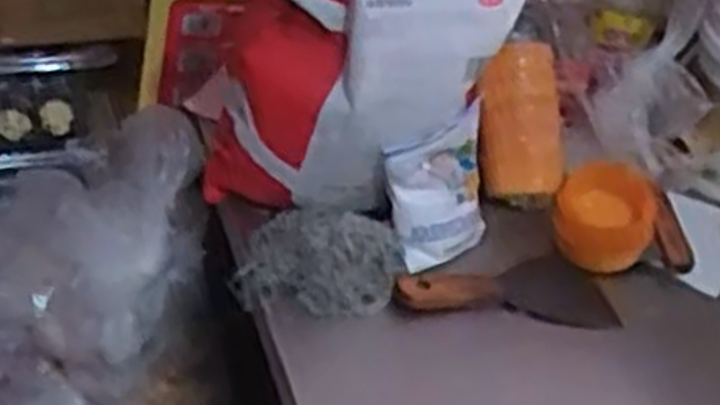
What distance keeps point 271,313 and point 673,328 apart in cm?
35.5

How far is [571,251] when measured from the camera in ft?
3.508

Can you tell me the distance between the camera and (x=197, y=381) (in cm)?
118.6

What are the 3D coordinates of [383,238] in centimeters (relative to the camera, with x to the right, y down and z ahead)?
(1.9, 3.2, 102.4)

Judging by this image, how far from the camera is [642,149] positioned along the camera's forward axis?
105.1 centimetres

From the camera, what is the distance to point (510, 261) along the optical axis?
107.4cm

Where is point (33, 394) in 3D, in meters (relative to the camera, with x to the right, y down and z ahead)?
(-0.329, 0.194, 1.140)

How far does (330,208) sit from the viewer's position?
1036 mm

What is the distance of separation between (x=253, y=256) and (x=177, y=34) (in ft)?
0.998

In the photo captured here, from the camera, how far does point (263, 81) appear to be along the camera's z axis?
0.969m

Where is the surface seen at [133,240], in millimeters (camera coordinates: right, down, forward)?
(-213, 36, 1077)

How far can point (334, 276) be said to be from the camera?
3.231 feet

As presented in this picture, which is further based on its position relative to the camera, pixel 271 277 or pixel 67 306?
pixel 67 306

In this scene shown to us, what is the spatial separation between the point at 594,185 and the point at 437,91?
19.9cm

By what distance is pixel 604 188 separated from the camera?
1066mm

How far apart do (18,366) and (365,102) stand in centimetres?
47.1

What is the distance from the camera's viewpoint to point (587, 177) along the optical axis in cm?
107.4

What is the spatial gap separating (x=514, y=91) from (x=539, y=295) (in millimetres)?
187

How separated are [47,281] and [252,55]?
0.323 m
